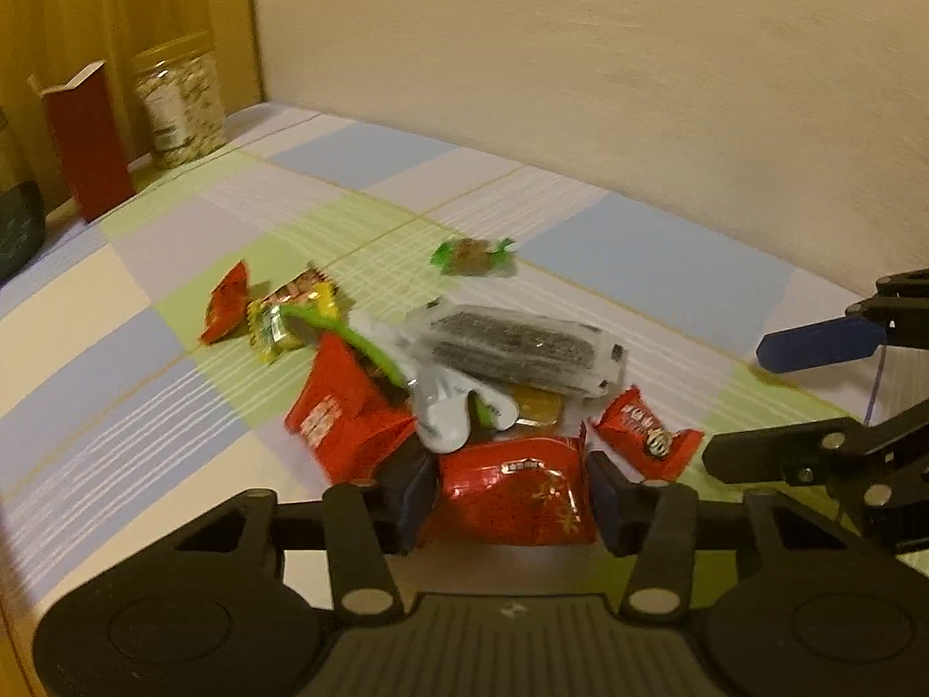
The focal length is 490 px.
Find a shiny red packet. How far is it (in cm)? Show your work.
Location: (515, 491)
Opposite edges: (502, 441), (508, 545)
Size in the image = sqrt((508 - 502)**2 + (545 - 441)**2) = 104 px
Physical size ~ 3.2 cm
Distance from the camera = focal length * physical size / size in the image = 490 * 3.2 / 104 = 15.1 cm
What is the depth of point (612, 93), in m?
0.318
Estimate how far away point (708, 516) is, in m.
0.089
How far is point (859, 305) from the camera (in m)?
0.173
